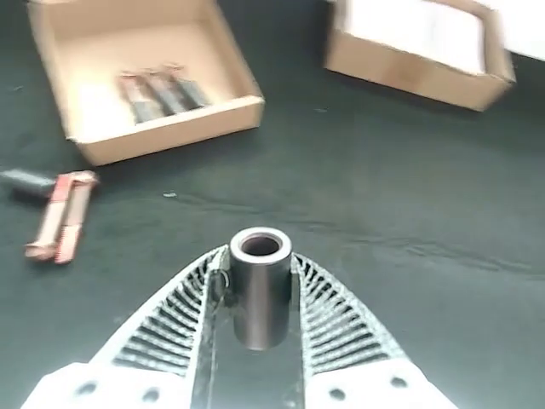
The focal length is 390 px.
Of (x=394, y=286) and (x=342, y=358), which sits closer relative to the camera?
(x=342, y=358)

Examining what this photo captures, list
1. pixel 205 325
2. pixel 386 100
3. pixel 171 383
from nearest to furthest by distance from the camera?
pixel 171 383, pixel 205 325, pixel 386 100

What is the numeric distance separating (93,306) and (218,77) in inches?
9.83

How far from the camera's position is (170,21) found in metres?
0.423

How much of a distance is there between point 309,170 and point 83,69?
243 millimetres

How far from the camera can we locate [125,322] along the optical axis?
0.294m

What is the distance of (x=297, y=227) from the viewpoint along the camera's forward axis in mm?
352

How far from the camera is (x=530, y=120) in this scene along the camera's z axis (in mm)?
461

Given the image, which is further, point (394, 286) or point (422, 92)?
point (422, 92)

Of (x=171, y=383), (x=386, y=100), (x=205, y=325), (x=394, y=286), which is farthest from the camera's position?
(x=386, y=100)

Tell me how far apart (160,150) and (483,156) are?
0.341 meters

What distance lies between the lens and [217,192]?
353 mm

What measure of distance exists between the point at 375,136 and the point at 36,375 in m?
0.363

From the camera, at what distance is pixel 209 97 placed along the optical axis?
1.284 feet

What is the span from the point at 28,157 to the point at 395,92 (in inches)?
14.90

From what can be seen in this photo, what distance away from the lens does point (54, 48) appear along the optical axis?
15.05 inches

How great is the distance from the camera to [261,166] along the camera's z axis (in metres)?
0.373

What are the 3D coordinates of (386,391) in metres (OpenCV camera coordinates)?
(0.022, 0.037, 0.074)

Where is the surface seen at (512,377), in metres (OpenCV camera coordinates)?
(0.204, 0.150, 0.324)

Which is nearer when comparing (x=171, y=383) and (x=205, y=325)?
(x=171, y=383)

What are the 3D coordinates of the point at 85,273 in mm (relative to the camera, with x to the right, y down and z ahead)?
(-144, 58, 305)

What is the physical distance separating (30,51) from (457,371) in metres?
0.491

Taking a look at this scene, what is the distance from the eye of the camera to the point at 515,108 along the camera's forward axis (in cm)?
46.6
